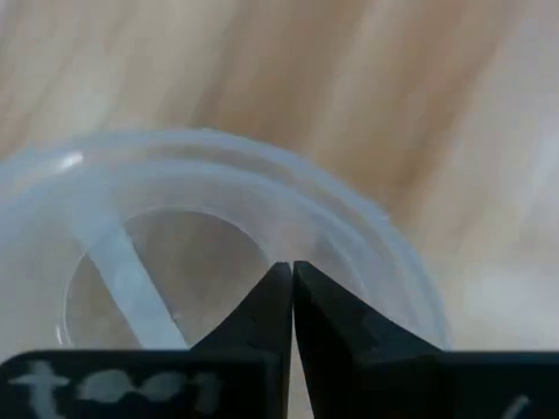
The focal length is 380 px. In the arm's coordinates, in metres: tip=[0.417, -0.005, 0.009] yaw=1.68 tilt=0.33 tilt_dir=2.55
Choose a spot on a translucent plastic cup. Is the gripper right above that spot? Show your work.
Translucent plastic cup: pixel (99, 248)
Spot straight below the gripper: (285, 269)
Offset right in the picture: about -0.055 m
Offset up in the picture: about 0.009 m
Picture right, in the arm's axes = (cos(yaw), sin(yaw)) = (cos(1.68), sin(1.68)) = (-0.109, 0.994)
Picture up, in the arm's axes = (-sin(yaw), cos(yaw)) = (-0.994, -0.109)
Move = offset right * picture right + offset up * picture up = -0.055 * (-0.109, 0.994) + 0.009 * (-0.994, -0.109) = (-0.003, -0.056) m
Goal = tip + move = (0.417, -0.005) + (-0.003, -0.056) = (0.414, -0.061) m
Length of the move = sqrt((-0.003)^2 + (-0.056)^2) = 0.056 m
Lined up (within 0.02 m)? 0.056 >= 0.02, so no
